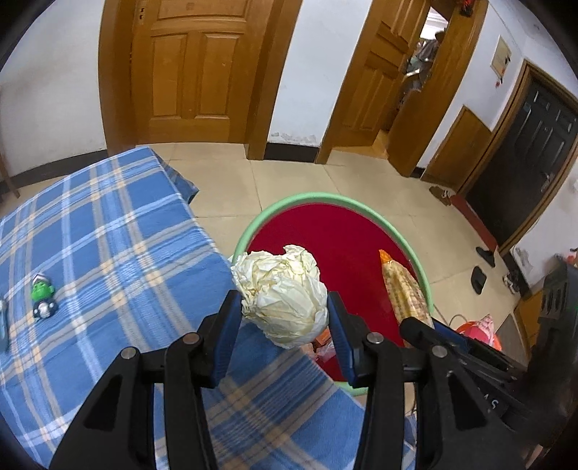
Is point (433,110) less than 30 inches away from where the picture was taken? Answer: no
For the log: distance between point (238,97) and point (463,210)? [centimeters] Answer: I'd say 218.5 centimeters.
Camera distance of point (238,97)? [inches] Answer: Roughly 44.5 inches.
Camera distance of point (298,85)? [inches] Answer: The depth is 38.2 inches.
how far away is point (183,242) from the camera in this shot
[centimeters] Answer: It's 18.8 centimeters away.
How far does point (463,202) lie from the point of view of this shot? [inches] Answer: Roughly 71.6 inches.
